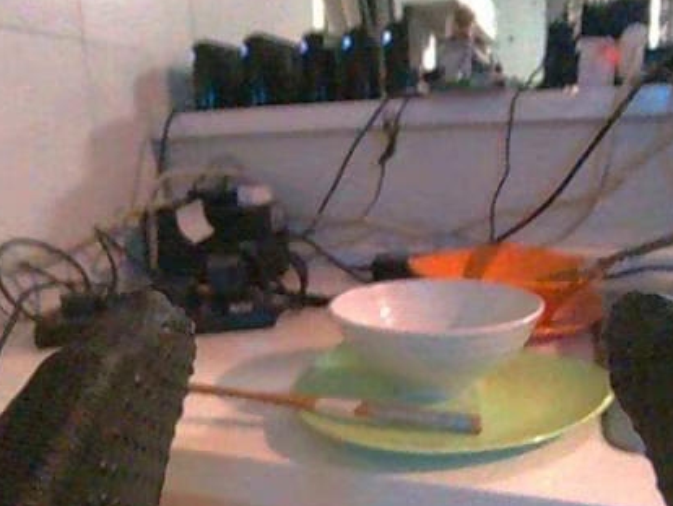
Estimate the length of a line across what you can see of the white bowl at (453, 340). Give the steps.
Physical size ≈ 12.5 cm
Opposite edges: (347, 340), (525, 340)
Size in the image = 525 − 347 = 178 px
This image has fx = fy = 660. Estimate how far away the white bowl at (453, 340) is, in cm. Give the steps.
Depth = focal length × physical size ÷ size in the image = 660 × 12.5 ÷ 178 = 46.3 cm
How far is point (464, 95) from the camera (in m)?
0.812
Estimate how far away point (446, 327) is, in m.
0.549
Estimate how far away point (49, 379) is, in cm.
7.4
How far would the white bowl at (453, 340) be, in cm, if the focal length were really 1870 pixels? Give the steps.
Depth = focal length × physical size ÷ size in the image = 1870 × 12.5 ÷ 178 = 131.3 cm
